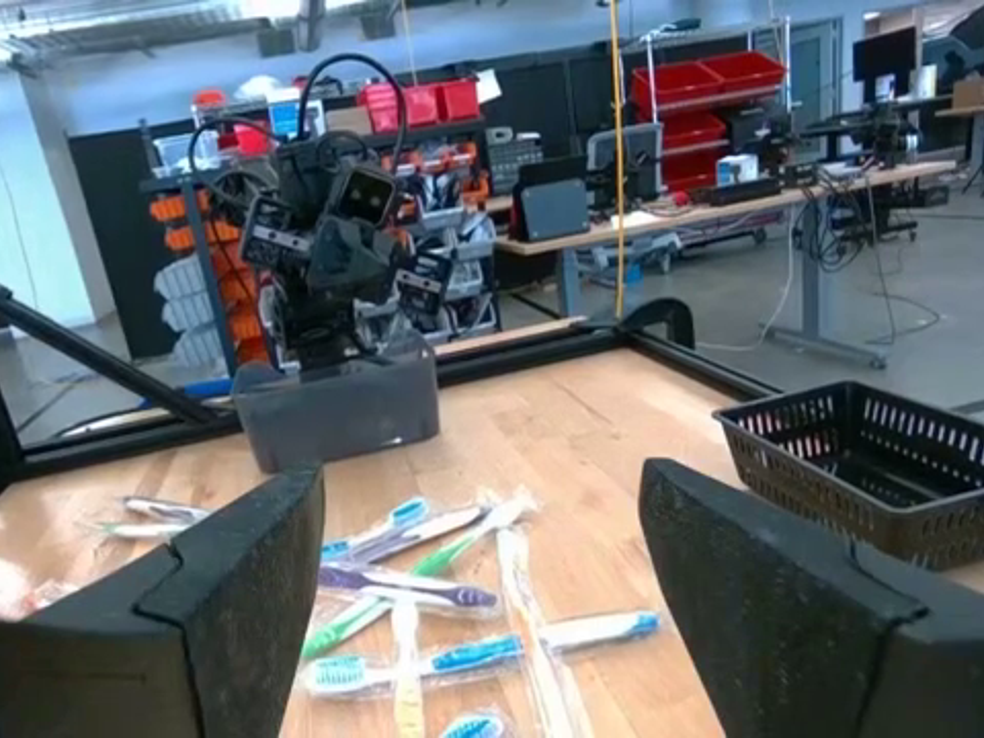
I need to center on the pale toothbrush at pixel (575, 634). Shift left or right?
=> Right
Give the horizontal offset in the image from the fingertips to the black basket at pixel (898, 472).
=> Right 11.8 inches
Measured only along the gripper's pointing direction, how far away from the fingertips is the pale toothbrush at pixel (575, 634)?
=> Approximately 6.9 inches
How far should the end effector advance along its axis to be level with the black basket?
=> Approximately 11.0 inches
